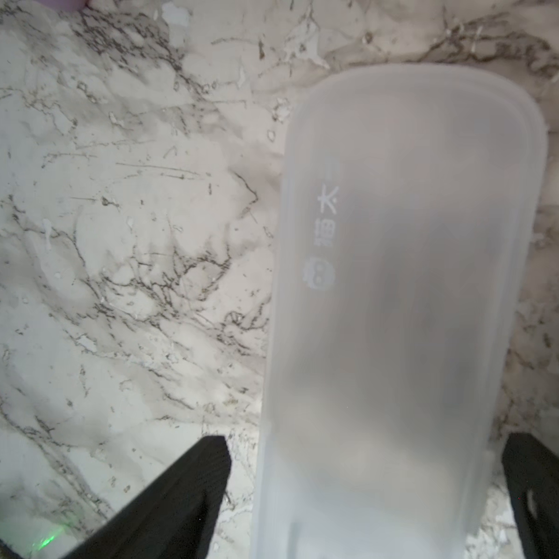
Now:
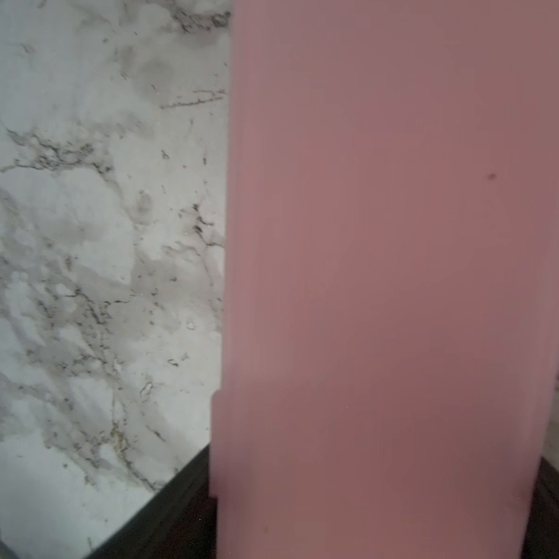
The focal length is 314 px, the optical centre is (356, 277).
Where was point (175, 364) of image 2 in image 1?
[21, 333]
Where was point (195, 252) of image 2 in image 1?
[17, 237]
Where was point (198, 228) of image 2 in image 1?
[15, 216]
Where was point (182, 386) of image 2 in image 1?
[28, 350]
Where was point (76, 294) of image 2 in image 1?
out of view
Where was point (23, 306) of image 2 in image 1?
out of view
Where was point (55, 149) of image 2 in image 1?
out of view
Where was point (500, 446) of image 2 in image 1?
moved
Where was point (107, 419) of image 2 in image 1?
out of view
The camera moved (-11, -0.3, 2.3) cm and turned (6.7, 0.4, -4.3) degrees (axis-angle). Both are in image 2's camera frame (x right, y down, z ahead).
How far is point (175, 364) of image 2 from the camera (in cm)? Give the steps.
In image 1: (21, 333)
Lens distortion: small, but non-square pixels can throw off triangulation
Depth by eye ≈ 15.2 cm
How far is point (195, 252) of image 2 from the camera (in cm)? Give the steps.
In image 1: (17, 237)
Lens distortion: small
With the camera's turn undone = (17, 237) rotated by (-6.7, -0.4, 4.3) degrees = (19, 249)
Shift in x = 19 - 195 = -176 px
Pixels from centre = 19 - 356 = -337 px
Depth = (focal length · move right - pixels from centre · move ahead) / shift = (314 · (-11) - (-337) · 2.3) / (-176) = (-3454 - (-775.1)) / (-176) = -2678.9 / (-176) = 15.2 cm
